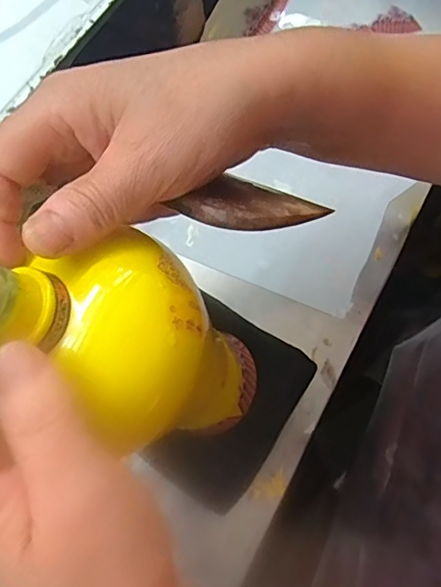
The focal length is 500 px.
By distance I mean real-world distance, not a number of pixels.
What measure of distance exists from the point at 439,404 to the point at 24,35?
0.35 metres

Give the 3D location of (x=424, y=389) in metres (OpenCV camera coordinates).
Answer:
(0.112, 0.052, 0.270)

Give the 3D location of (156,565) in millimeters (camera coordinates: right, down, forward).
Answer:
(-21, 93, 181)

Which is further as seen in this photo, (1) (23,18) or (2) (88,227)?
(1) (23,18)

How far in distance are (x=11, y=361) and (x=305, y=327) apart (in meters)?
0.29

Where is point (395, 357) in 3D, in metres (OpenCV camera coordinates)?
(0.111, 0.040, 0.310)

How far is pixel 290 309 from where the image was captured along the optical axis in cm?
42.6

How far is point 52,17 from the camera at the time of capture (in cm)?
34.9

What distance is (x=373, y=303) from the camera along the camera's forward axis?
0.43 metres

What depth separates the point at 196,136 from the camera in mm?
187

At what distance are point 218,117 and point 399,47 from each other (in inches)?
4.11

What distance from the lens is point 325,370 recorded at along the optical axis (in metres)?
0.41

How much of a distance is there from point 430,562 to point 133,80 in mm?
234

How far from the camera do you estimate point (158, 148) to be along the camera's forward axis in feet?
0.61

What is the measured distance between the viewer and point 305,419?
0.41 m

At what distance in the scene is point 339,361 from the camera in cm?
41.5

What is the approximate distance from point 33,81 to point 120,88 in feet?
0.61

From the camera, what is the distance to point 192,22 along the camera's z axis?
1.538 ft

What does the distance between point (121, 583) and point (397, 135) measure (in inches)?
9.06
